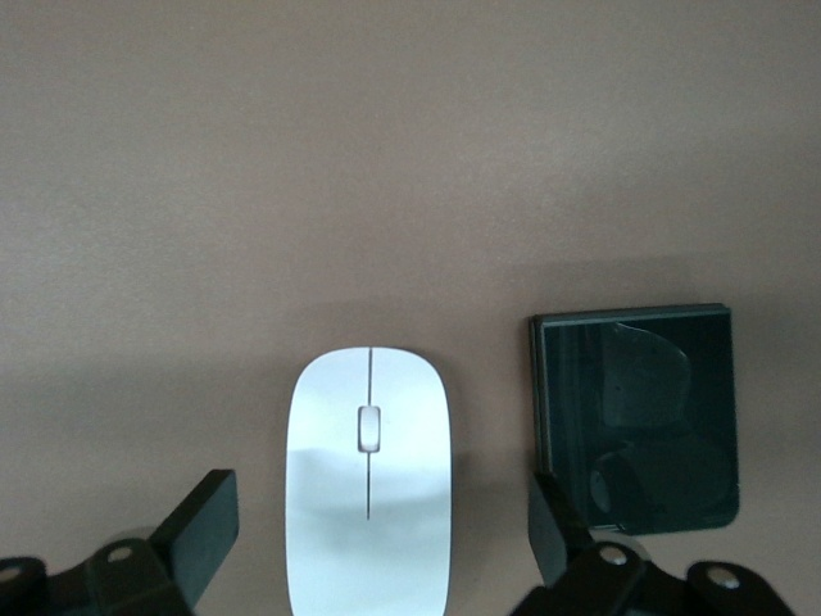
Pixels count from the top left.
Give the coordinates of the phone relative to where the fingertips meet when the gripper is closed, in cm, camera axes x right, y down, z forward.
(9.2, -2.4, 1.6)
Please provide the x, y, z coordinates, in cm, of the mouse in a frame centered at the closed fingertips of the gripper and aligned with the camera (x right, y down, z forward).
(-0.5, -0.1, 0.2)
